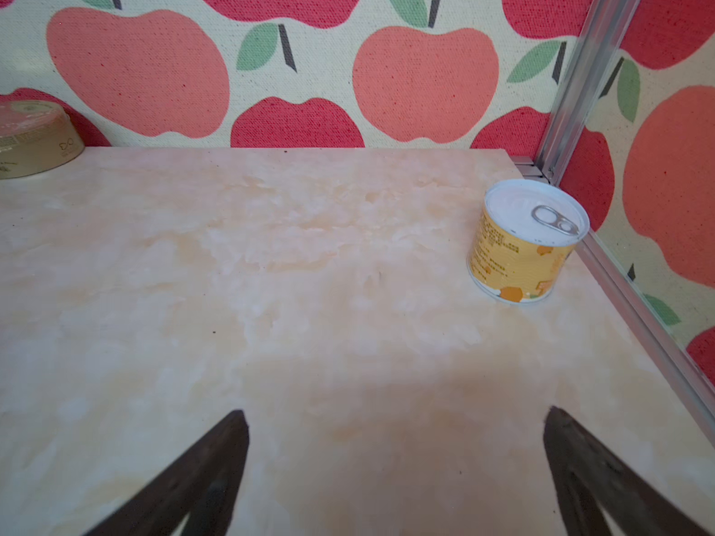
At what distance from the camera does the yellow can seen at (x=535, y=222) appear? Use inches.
Maybe 8.8 inches.
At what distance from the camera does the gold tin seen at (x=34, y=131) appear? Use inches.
Maybe 12.5 inches.
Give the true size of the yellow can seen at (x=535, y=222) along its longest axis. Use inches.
3.9 inches end to end.
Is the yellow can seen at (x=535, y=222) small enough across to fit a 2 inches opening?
No.
